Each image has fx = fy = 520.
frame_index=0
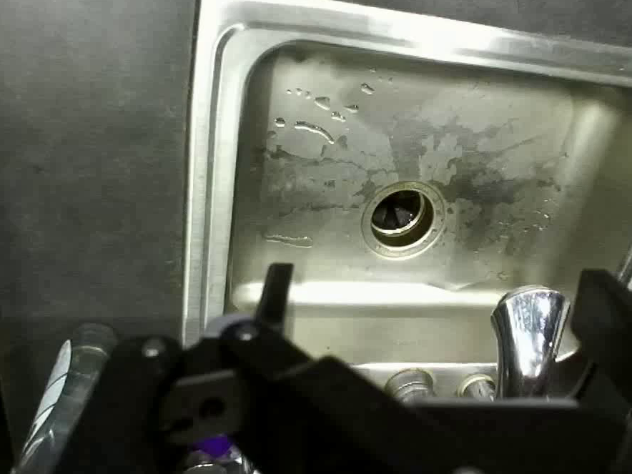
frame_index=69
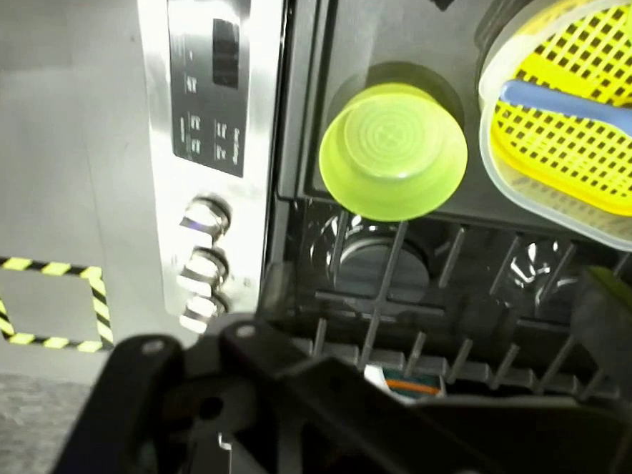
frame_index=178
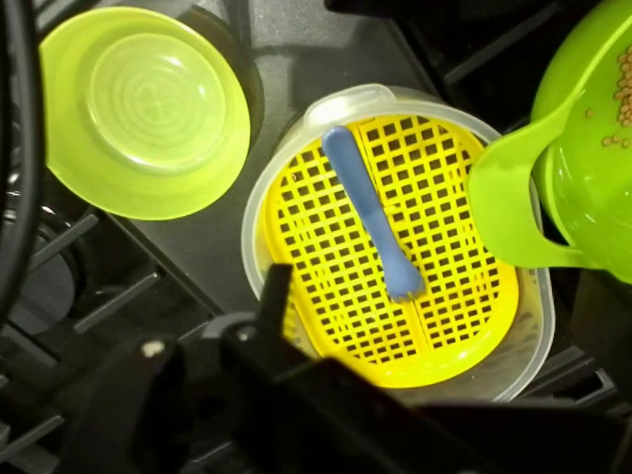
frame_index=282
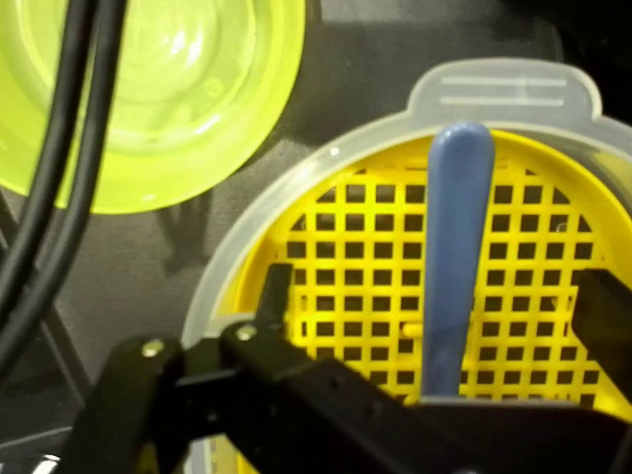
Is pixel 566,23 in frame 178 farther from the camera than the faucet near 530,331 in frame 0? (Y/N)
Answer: N
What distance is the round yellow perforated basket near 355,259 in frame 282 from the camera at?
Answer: ~7.8 inches
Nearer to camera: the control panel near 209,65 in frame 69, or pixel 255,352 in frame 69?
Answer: pixel 255,352 in frame 69
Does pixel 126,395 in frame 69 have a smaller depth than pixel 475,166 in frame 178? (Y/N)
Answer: Y
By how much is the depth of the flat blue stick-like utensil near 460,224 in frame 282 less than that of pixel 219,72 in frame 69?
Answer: 12.7 inches
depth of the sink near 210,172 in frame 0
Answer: ~18.4 inches
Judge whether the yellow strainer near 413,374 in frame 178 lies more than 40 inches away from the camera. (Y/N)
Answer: N
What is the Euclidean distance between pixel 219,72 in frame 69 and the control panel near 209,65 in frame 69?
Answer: ~0.4 inches
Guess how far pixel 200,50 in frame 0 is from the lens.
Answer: ~16.3 inches
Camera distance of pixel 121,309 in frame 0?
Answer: ~20.9 inches
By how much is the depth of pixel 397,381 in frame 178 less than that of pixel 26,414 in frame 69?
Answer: 79.5 inches
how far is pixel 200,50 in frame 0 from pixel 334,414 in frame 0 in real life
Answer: ~15.2 inches
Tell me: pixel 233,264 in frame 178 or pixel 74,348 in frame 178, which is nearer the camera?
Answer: pixel 233,264 in frame 178
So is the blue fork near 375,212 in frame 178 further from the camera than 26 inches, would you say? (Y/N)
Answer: N
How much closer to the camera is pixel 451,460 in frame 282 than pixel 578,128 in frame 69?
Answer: 13.6 inches
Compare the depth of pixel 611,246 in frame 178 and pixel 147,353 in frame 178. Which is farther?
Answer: pixel 611,246 in frame 178
